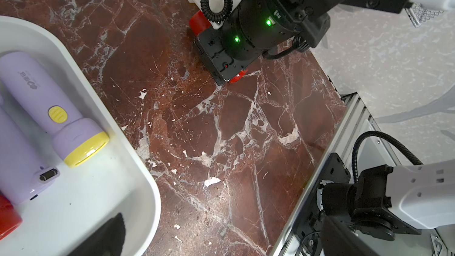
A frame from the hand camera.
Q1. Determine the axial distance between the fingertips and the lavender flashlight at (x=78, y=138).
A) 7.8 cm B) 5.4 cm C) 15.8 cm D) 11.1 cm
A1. D

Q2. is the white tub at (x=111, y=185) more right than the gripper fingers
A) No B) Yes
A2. A

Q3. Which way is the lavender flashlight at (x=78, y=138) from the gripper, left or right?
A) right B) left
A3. B

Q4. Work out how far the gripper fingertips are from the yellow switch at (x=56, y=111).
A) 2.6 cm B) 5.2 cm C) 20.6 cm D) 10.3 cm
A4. C

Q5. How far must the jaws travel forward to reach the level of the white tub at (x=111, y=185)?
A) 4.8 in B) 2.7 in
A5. A

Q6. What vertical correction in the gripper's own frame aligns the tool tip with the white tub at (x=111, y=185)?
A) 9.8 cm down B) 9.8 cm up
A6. A

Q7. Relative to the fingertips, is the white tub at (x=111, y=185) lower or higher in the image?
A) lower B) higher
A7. B

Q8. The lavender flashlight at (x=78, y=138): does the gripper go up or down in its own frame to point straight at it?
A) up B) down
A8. B

